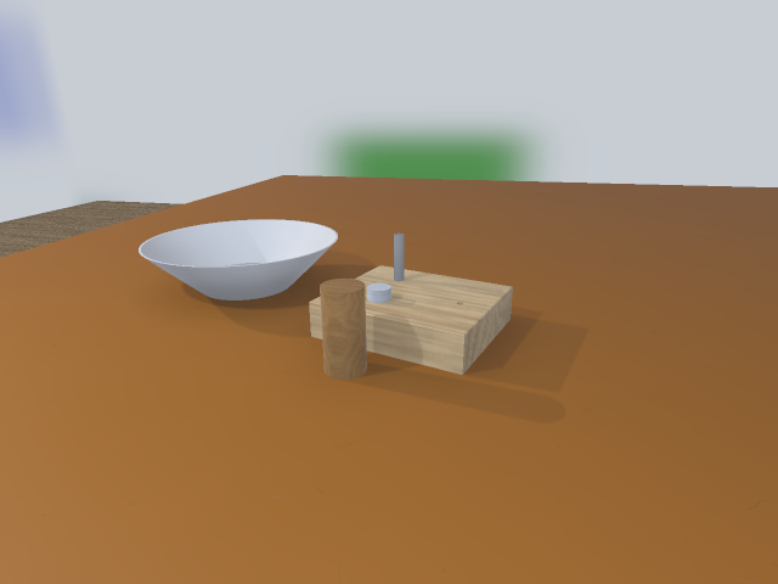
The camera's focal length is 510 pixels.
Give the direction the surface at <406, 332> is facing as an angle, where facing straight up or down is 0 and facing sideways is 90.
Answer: 90 degrees.
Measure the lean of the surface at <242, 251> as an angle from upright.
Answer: 46 degrees.
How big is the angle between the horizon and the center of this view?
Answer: 20 degrees.
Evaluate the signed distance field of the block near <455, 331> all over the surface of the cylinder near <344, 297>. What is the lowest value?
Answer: 1.4 cm.
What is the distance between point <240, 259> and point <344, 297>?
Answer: 24.6 cm.
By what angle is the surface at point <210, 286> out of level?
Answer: 44 degrees.
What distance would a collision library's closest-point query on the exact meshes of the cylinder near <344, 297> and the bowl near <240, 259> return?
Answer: 9.0 cm.
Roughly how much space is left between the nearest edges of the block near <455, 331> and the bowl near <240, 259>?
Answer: 3.8 cm.
